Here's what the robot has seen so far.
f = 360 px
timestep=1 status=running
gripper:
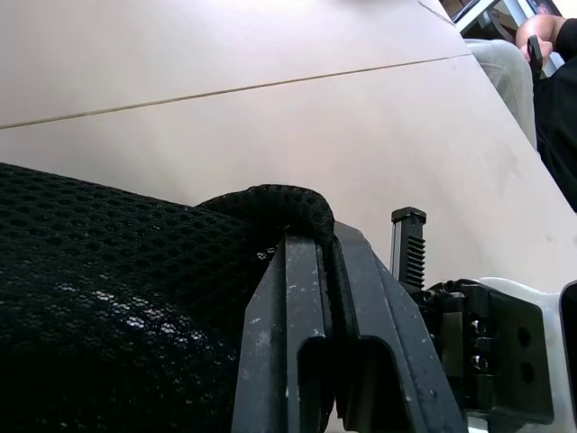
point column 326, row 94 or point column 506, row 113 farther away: point column 506, row 113
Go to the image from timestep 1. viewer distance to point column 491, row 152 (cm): 44.3
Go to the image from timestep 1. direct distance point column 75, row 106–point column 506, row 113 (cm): 57.1
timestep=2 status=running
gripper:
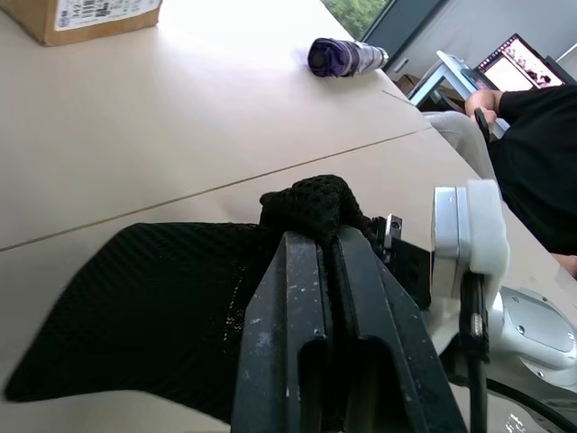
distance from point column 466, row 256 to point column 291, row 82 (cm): 38.6
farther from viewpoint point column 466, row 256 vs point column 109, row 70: point column 109, row 70
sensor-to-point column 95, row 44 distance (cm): 30.4
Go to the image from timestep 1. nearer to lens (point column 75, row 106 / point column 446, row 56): point column 75, row 106
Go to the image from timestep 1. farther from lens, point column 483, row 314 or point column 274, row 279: point column 483, row 314
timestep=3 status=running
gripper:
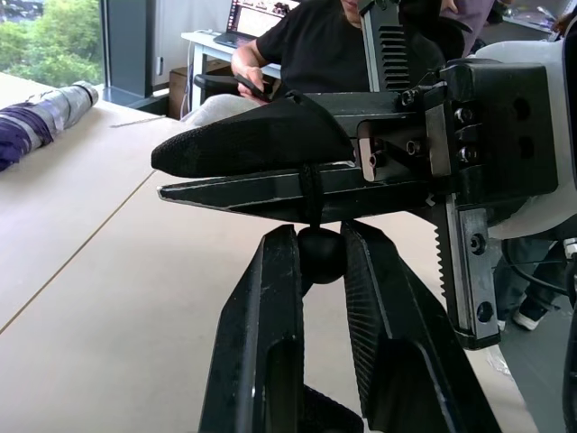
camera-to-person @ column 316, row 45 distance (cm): 96.9
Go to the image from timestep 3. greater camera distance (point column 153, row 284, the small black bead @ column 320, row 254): point column 153, row 284
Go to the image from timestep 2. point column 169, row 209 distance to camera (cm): 24.6
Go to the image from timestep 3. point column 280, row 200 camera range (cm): 9.8
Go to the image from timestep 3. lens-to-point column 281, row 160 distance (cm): 9.6
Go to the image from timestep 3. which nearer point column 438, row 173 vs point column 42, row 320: point column 438, row 173
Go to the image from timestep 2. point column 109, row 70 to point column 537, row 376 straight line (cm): 37.4
